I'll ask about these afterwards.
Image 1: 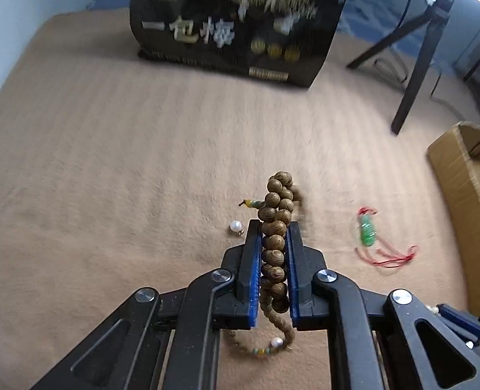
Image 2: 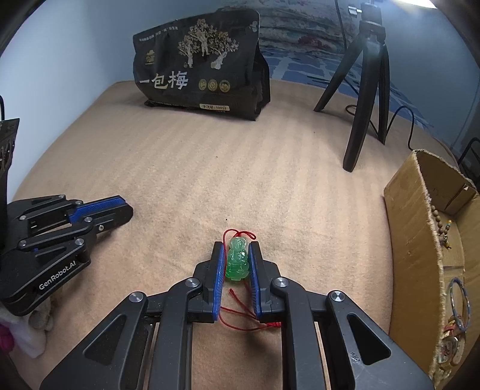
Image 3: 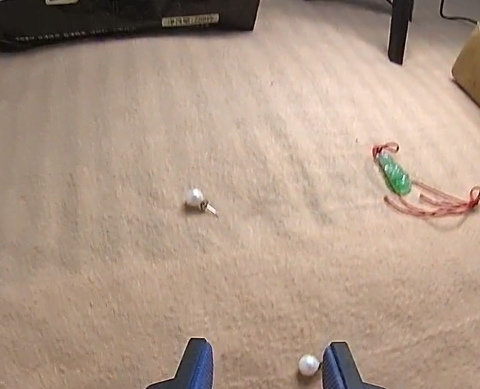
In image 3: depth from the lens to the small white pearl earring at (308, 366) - 15.5 cm
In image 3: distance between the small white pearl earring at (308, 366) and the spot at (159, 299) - 7.1 cm
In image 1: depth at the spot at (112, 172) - 19.9 cm
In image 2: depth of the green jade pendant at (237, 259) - 11.4 cm
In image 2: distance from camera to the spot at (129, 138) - 22.4 cm
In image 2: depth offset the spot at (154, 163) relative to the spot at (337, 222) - 5.1 cm
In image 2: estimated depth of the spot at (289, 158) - 18.2 cm
